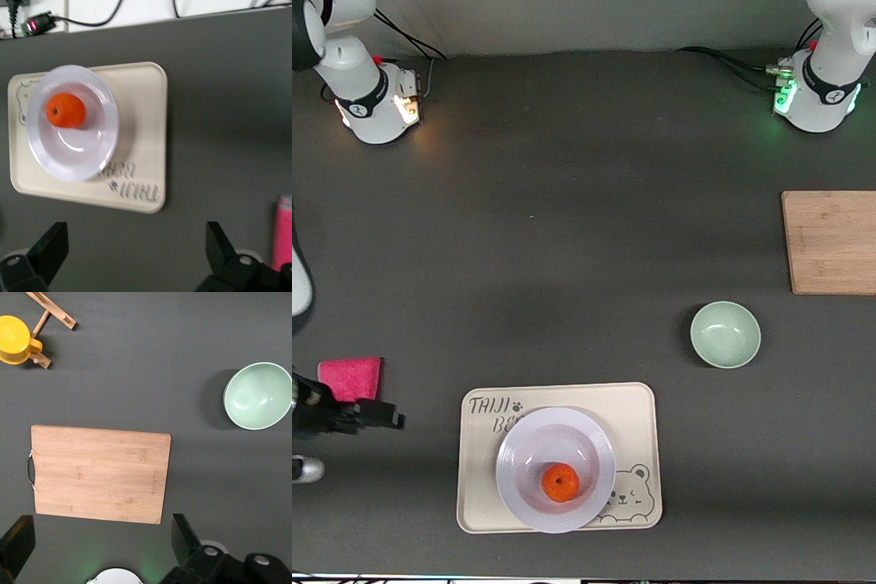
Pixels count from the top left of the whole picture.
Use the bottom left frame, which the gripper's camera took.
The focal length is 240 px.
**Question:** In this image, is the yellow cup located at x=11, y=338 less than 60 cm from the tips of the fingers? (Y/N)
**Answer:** Y

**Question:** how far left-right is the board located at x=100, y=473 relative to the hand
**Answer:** left 3.6 cm

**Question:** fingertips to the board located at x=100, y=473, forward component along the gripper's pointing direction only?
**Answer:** approximately 41.2 cm

